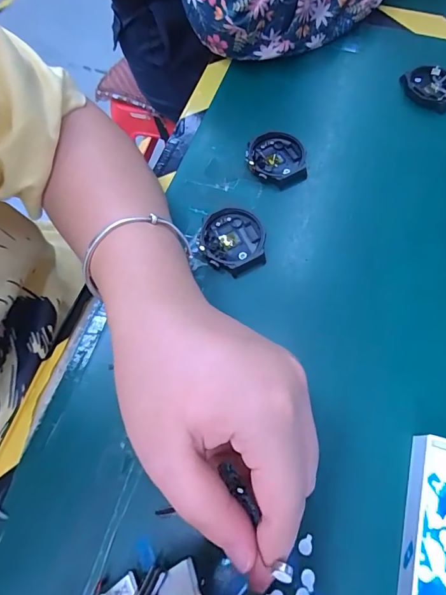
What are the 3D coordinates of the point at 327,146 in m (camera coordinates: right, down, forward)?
(0.094, -0.136, 0.321)

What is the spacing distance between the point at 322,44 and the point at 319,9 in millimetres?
35

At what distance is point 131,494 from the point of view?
0.253 meters

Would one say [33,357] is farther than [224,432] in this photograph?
Yes

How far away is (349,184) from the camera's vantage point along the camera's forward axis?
307mm

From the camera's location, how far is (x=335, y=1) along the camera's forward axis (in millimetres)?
336

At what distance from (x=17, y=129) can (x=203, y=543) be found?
0.857 ft

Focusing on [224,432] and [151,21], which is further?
[151,21]

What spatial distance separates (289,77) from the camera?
1.172 ft

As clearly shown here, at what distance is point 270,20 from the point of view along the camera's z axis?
31.8cm

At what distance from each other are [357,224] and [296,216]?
50mm

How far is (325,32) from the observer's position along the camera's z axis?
354 millimetres

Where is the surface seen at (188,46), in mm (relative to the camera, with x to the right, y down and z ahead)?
(-48, -363, 513)

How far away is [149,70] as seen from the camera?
61.4 cm

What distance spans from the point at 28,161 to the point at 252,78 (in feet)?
0.754

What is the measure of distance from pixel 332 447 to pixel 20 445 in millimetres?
190

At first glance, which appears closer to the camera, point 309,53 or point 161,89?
point 309,53

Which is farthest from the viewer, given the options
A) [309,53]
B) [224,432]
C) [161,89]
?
[161,89]

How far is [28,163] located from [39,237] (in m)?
0.105

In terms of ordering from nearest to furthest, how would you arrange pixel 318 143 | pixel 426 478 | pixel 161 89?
pixel 426 478 < pixel 318 143 < pixel 161 89

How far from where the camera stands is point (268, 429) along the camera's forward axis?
0.152m

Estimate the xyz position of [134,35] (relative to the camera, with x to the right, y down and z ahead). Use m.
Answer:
(-0.142, -0.425, 0.581)

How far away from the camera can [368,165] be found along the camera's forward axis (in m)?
0.310
